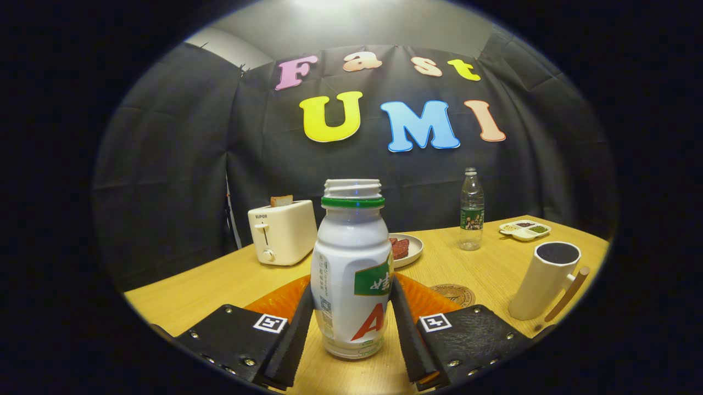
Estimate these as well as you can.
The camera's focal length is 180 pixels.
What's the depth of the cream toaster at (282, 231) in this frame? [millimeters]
363
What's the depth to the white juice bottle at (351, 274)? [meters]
0.093
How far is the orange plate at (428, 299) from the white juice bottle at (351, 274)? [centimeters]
5.2
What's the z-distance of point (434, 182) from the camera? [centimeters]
70.6
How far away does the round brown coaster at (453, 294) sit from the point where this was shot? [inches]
7.6
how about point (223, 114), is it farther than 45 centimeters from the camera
yes
